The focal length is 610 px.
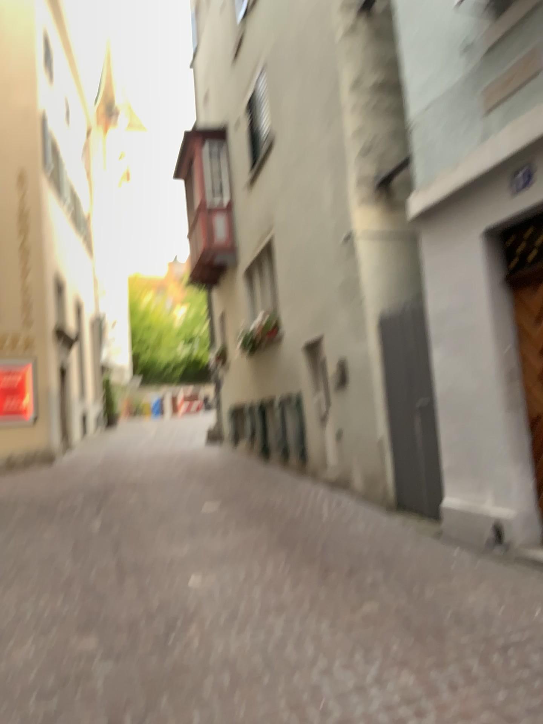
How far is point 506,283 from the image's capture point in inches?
179

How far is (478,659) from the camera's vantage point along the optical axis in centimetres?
294

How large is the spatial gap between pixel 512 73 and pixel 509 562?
340 cm

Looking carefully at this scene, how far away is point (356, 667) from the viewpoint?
2965 millimetres

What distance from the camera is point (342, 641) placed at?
3250mm

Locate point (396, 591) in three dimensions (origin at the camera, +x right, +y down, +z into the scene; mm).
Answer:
(790, 1480, 3910)

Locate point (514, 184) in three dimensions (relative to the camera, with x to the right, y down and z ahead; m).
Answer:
(1.69, -1.23, 4.27)

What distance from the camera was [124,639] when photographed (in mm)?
3541

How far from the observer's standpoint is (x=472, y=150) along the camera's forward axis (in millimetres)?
4551

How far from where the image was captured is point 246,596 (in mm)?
4055

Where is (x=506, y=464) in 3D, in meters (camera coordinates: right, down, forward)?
(1.70, 0.76, 4.45)

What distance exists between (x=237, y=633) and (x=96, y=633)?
34.0 inches

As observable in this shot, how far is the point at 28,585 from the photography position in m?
4.50

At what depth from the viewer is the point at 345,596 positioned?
12.8ft
